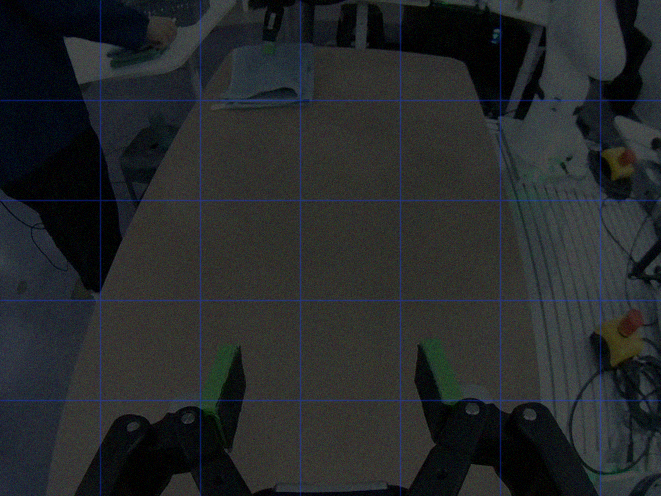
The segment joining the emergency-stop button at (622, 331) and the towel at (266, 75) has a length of 83.9 centimeters.
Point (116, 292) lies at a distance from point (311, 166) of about 35.9 centimeters.
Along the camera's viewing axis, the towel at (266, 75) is 71.5 centimeters out.
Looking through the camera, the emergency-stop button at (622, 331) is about 49.4 centimeters away.
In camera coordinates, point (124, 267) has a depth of 49.8 centimeters.
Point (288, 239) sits 51.9 centimeters from the camera.
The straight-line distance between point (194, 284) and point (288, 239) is 14.4 centimeters.
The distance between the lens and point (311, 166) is 59.7 centimeters.
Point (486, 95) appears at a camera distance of 226.0 centimeters.
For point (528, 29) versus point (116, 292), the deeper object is point (528, 29).
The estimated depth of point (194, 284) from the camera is 48.1 centimeters.
